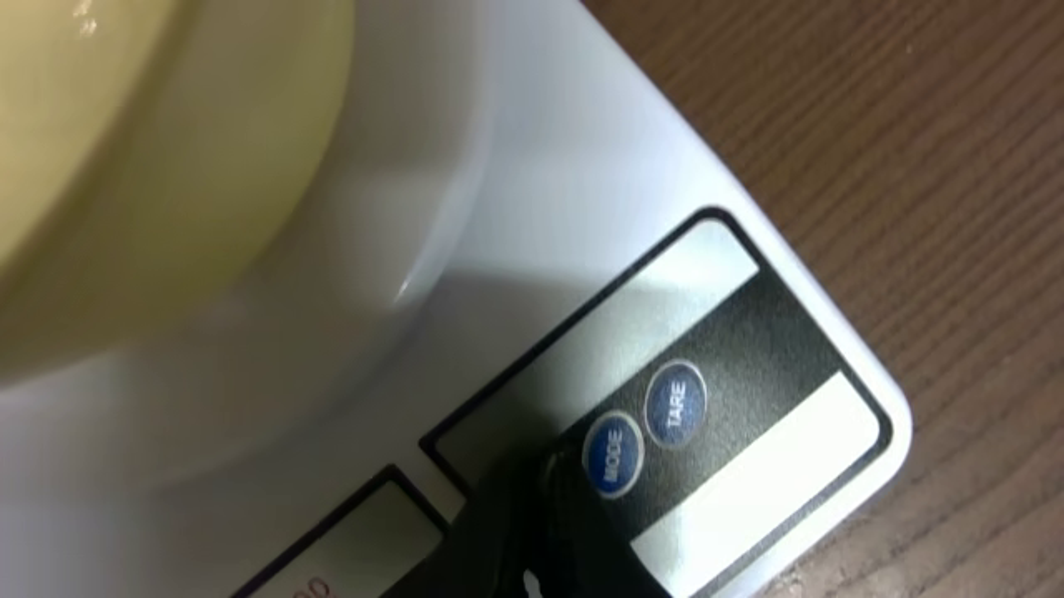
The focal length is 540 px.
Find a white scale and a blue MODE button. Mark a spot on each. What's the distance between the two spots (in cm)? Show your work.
White scale: at (615, 210), depth: about 9.3 cm
Blue MODE button: at (610, 441), depth: about 9.4 cm
Gap in the image plane: about 4.0 cm
Depth gap = 9.4 - 9.3 = 0.1 cm
Distance = sqrt(gap in the image plane^2 + depth gap^2) = sqrt(4.0^2 + 0.1^2) = 4.0 cm
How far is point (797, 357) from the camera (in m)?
0.095
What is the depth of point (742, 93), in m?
0.116
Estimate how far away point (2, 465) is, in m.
0.088
